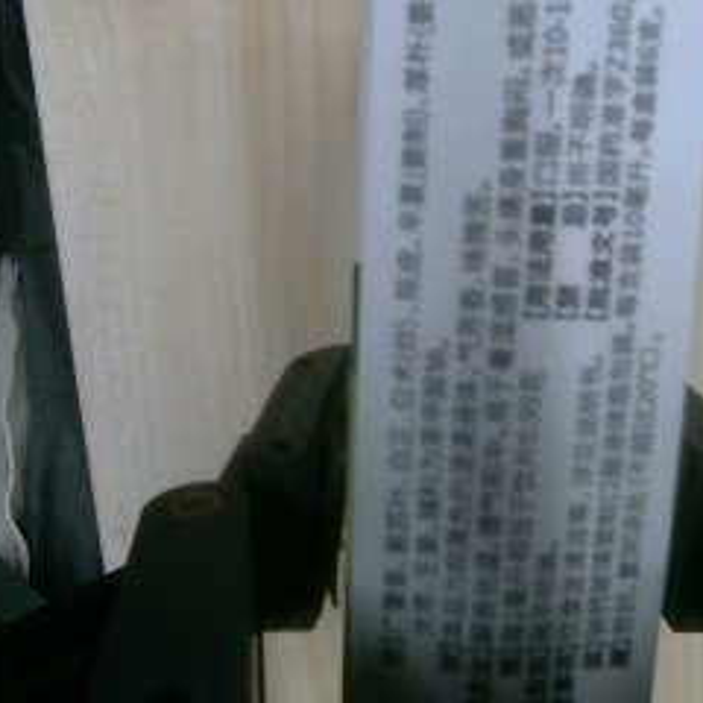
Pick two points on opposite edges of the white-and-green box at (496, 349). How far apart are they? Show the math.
Real size ≈ 3.3 cm
Endpoints: (355, 344), (685, 357)
Apparent size = √((685 - 355)² + (357 - 344)²) = 330 px
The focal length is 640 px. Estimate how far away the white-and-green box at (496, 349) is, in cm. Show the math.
Distance = focal length · real size / apparent size = 640 · 3.3 / 330 = 6.4 cm
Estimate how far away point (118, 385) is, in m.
0.142
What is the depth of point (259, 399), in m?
0.144
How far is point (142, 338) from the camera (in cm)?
14.0
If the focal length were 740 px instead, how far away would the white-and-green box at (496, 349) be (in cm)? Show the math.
Distance = focal length · real size / apparent size = 740 · 3.3 / 330 = 7.4 cm
